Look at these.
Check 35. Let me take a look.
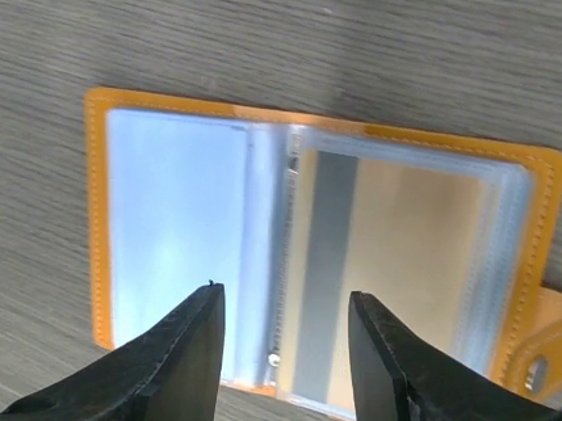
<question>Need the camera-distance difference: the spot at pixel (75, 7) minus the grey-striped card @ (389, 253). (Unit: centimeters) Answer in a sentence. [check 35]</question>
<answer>It's 3.1 cm farther away.</answer>
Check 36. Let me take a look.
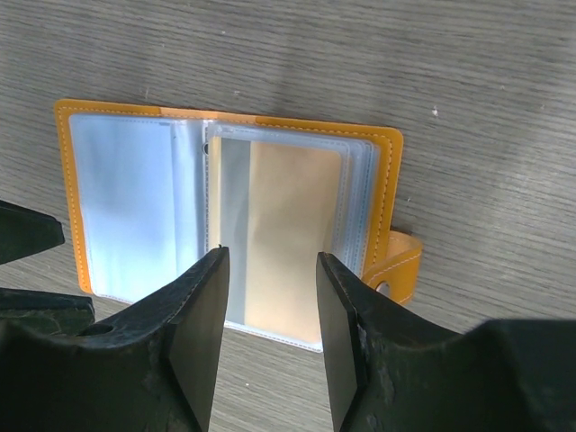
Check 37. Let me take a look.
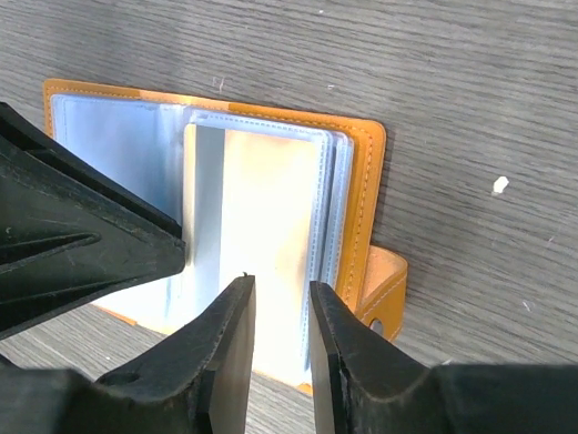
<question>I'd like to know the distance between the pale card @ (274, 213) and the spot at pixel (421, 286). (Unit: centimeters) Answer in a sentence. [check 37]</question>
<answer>The distance is about 5.4 cm.</answer>
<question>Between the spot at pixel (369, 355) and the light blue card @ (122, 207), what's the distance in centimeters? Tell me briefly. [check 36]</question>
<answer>Estimated: 15.3 cm.</answer>
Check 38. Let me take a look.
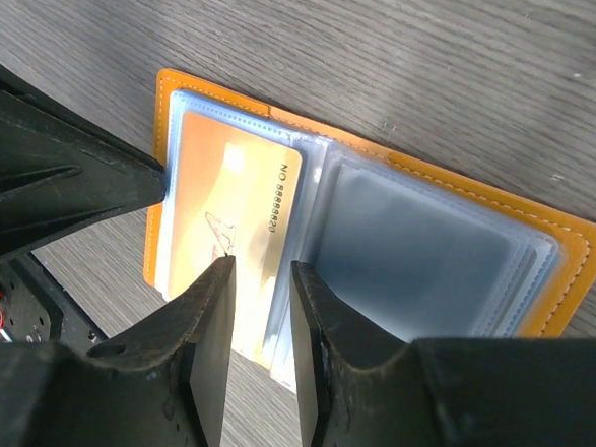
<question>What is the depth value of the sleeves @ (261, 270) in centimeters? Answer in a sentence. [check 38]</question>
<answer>It's 16.0 cm away.</answer>
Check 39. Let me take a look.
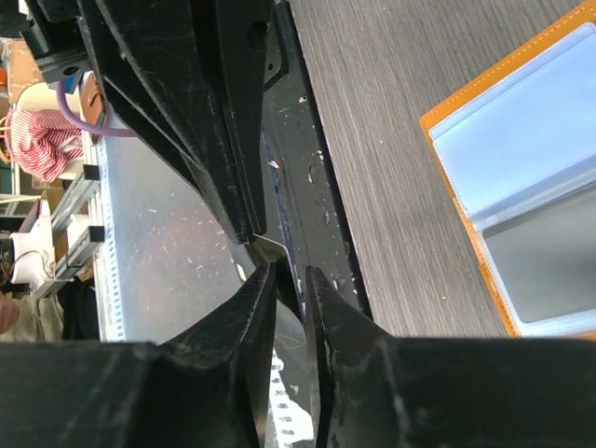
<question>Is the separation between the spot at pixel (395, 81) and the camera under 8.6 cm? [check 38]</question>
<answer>No.</answer>
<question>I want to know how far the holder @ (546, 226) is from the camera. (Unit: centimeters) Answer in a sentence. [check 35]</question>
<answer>Its depth is about 16.1 cm.</answer>
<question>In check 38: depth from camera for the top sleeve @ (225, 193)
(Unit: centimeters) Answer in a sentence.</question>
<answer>The camera is 16.0 cm from the top sleeve @ (225, 193).</answer>
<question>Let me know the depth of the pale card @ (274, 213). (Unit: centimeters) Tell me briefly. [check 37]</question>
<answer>16.2 cm from the camera.</answer>
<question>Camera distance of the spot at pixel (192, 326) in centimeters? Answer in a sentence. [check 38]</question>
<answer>The depth is 8.6 cm.</answer>
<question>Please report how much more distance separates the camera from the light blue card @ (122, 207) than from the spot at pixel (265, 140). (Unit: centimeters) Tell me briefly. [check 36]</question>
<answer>3.1 cm more distance.</answer>
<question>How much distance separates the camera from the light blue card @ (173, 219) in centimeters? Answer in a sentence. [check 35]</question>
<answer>Its depth is about 20.0 cm.</answer>
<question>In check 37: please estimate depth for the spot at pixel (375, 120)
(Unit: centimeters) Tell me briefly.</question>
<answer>Roughly 15.5 cm.</answer>
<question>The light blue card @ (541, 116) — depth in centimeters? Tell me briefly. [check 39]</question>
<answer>20.8 cm.</answer>
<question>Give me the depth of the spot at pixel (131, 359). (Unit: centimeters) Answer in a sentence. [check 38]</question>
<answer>It's roughly 6.5 cm from the lens.</answer>
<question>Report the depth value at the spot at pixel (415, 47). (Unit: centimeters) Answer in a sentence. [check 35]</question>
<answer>The camera is 16.5 cm from the spot at pixel (415, 47).</answer>
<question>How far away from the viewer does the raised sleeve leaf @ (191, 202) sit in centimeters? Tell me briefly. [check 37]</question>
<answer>About 18.0 cm from the camera.</answer>
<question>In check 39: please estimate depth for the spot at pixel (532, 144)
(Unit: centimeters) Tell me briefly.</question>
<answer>21.1 cm, roughly.</answer>
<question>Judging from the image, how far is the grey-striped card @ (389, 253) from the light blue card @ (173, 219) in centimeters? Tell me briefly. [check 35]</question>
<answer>Close to 7.6 cm.</answer>
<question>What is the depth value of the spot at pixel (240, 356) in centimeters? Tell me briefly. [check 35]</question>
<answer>Roughly 20.2 cm from the viewpoint.</answer>
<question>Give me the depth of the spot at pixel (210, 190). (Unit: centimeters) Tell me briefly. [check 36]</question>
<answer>16.8 cm, roughly.</answer>
